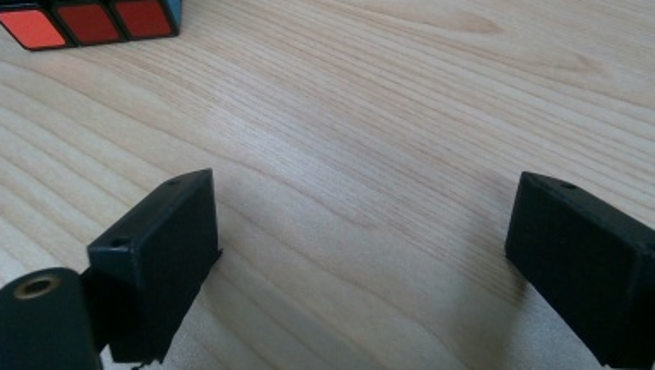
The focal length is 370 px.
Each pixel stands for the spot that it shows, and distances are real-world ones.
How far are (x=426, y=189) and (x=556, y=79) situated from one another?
0.216ft

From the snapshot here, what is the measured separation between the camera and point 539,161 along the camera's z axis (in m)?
0.11

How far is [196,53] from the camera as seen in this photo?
13.4 centimetres

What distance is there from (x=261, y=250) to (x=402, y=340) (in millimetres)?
42

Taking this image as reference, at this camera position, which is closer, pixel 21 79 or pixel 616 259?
pixel 616 259

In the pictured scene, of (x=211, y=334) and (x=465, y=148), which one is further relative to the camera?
(x=465, y=148)

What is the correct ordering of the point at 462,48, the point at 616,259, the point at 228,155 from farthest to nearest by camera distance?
1. the point at 462,48
2. the point at 228,155
3. the point at 616,259

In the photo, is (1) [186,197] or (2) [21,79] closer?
(1) [186,197]

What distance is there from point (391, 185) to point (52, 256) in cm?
9.6

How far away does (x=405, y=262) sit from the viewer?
0.10 meters

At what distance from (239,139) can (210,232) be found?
1.62 inches

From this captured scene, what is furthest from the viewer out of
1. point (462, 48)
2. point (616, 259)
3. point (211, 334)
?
point (462, 48)

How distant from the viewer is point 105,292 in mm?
58

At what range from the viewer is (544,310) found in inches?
3.70

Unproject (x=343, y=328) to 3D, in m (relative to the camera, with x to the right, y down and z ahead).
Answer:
(0.004, 0.035, 0.092)

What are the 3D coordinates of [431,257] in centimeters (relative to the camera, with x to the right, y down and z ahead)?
(2.8, 1.9, 10.0)

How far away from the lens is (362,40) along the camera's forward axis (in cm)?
13.7

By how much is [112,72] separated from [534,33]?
0.508 feet

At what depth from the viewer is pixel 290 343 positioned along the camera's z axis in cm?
9.1

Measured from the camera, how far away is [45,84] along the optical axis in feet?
0.42

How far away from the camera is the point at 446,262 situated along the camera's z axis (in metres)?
0.10

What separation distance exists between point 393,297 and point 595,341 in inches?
1.67

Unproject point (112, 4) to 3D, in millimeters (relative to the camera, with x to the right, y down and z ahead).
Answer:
(-72, -60, 121)
